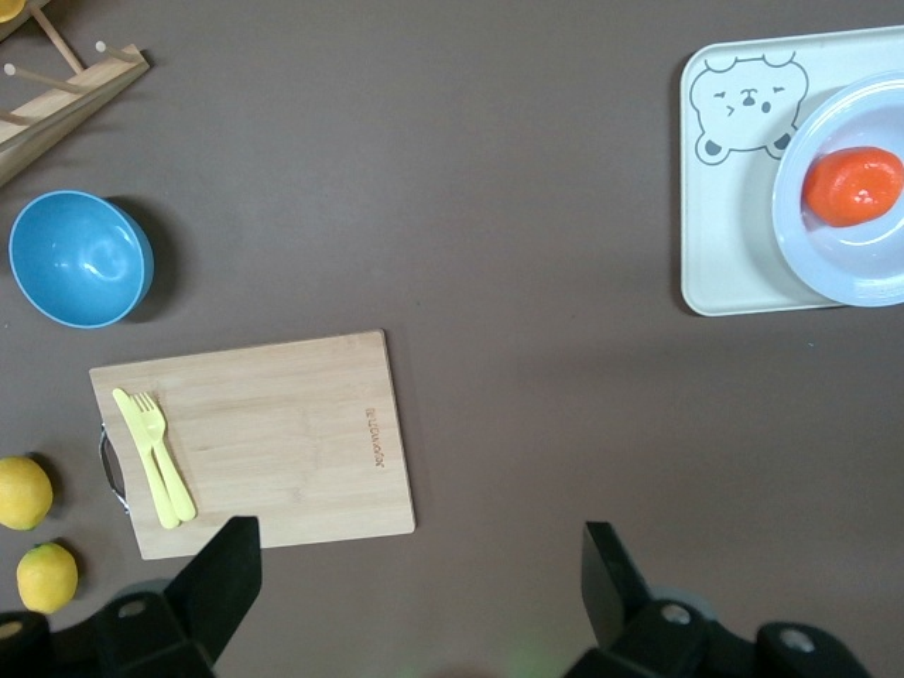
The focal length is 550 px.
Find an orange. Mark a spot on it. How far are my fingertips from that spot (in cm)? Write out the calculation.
Where the fingertips would meet: pixel (422, 552), depth: about 16.4 cm
Orange: pixel (852, 184), depth: about 50.4 cm
Ahead = object depth - fingertip depth = 50.4 - 16.4 = 34.0 cm
Right of the fingertips: about 37.8 cm
Down from the fingertips: about -21.2 cm
Straight-line distance = sqrt(ahead^2 + right^2 + down^2) = sqrt(34.0^2 + 37.8^2 + (-21.2)^2) = 55.1 cm
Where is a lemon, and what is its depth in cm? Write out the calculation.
Position in the image: (26, 493)
Edge pixels: (26, 458), (26, 528)
Span in pixels = 528 - 458 = 70 px
Real span: about 7.8 cm
Distance = focal length * real span / span in pixels = 550 * 7.8 / 70 = 61.3 cm
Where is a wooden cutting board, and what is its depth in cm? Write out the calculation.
Position in the image: (284, 437)
Edge pixels: (121, 467), (398, 430)
Span in pixels = sqrt((398 - 121)^2 + (467 - 430)^2) = 279 px
Real span: about 32.2 cm
Distance = focal length * real span / span in pixels = 550 * 32.2 / 279 = 63.5 cm
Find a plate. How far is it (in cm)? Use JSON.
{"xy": [852, 264], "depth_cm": 57.3}
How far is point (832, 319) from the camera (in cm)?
58.6
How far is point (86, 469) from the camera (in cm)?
63.8
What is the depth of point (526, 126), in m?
0.553
